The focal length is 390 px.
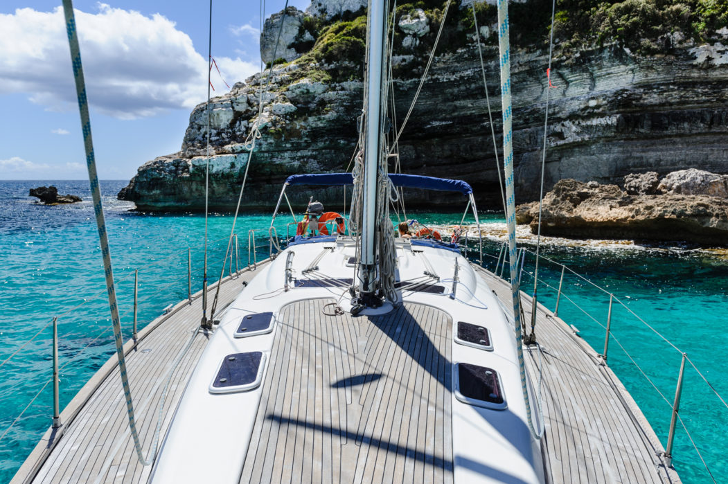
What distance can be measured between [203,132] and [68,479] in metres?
34.4

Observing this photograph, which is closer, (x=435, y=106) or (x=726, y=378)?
(x=726, y=378)

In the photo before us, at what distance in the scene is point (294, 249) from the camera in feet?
19.5

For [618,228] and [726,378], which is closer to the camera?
[726,378]

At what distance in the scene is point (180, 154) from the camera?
112ft

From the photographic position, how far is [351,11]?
115 feet

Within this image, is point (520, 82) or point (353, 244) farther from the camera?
point (520, 82)

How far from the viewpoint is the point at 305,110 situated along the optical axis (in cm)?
3018

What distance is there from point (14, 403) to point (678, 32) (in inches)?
1205

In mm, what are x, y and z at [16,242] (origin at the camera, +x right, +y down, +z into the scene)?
(-17102, 3, 18673)

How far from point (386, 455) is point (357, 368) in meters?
0.78

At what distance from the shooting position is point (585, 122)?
2478 centimetres

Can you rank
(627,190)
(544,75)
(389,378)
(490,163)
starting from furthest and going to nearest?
(490,163) → (544,75) → (627,190) → (389,378)

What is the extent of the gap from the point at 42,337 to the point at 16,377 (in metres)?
1.87

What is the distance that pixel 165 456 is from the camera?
2352 mm

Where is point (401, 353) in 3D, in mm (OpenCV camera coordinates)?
(306, 919, 3183)

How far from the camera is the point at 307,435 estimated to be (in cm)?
244

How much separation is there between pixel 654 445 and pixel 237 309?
400 cm

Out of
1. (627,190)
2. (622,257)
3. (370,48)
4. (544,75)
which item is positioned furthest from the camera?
(544,75)

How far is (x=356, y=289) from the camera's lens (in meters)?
4.11

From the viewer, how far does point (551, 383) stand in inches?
162

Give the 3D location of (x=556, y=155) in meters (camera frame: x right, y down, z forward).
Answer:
(13.03, -5.86, 26.49)

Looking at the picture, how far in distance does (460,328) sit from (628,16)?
92.4 feet
